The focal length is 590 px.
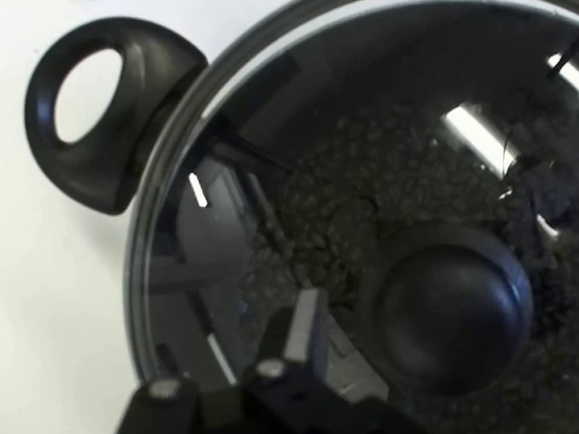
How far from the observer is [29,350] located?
38.1cm

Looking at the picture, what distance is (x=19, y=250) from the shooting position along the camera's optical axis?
0.386 m

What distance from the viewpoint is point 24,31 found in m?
0.395

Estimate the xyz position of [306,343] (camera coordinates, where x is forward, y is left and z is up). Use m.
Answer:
(0.126, -0.004, -0.027)

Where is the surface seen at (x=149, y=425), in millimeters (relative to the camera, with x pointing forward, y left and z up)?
(101, 23, -35)

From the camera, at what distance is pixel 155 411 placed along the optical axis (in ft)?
0.344

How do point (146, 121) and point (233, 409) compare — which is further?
point (146, 121)

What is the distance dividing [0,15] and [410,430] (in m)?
0.399

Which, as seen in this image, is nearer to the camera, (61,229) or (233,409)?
(233,409)

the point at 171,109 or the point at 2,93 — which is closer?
the point at 171,109

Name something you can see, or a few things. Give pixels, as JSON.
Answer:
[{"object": "glass lid", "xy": [382, 146]}]

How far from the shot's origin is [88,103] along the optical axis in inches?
15.03

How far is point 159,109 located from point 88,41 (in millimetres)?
39

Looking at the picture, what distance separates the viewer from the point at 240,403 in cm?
11.4

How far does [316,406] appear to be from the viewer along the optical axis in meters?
0.103

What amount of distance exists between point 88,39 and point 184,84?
4.2 cm

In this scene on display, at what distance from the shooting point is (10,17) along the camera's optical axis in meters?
0.398
